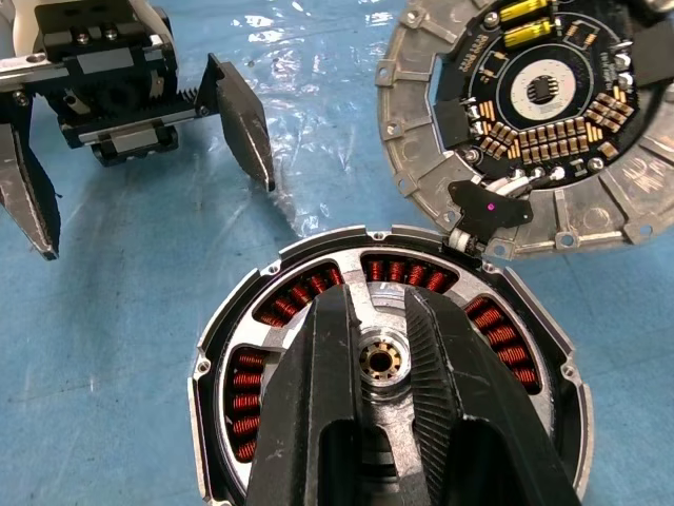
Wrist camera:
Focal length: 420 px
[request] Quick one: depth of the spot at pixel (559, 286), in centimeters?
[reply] Around 15.0 centimeters
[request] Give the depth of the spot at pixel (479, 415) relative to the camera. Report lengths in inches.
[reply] Around 2.4 inches
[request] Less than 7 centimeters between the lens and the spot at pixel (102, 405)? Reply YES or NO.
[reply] NO
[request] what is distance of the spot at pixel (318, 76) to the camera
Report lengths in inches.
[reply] Around 11.5 inches
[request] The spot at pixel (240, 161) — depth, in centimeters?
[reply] Around 18.6 centimeters
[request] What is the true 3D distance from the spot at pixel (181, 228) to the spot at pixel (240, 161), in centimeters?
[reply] Around 4.7 centimeters
